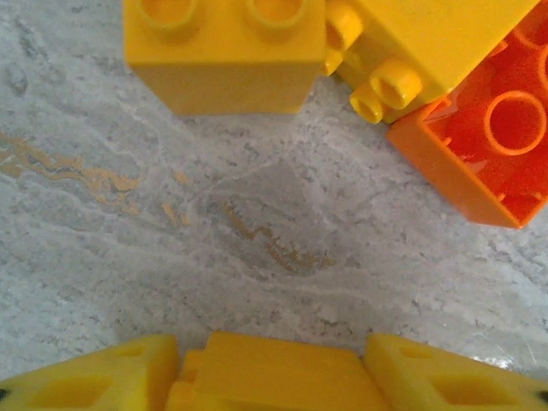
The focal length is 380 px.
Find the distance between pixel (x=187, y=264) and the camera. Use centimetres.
9.8 cm

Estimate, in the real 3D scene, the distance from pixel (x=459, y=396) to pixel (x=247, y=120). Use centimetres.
7.6 cm

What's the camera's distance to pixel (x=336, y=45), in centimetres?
7.6 cm

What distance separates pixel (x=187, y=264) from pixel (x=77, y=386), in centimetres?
3.7 cm

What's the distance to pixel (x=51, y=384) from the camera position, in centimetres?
6.5 cm

